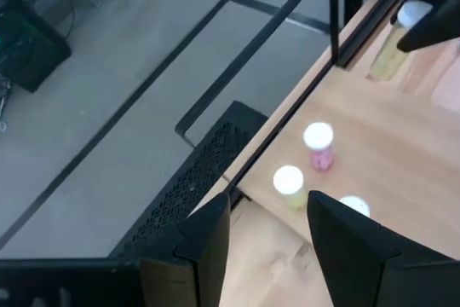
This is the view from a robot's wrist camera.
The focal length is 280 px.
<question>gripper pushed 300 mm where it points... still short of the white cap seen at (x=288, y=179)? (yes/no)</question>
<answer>no</answer>
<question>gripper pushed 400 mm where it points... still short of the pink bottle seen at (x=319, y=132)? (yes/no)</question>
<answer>no</answer>
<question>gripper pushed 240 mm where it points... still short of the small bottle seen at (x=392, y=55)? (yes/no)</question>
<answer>no</answer>
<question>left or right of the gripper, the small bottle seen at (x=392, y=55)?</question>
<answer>Right for the small bottle seen at (x=392, y=55).</answer>
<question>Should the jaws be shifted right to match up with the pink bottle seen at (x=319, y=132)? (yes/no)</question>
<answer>yes</answer>
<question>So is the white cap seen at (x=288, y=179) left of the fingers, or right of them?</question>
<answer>From what I can see, right.</answer>
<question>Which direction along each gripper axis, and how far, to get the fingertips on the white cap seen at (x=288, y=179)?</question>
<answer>Move the gripper 29 mm to the right, 46 mm down and 123 mm forward.</answer>
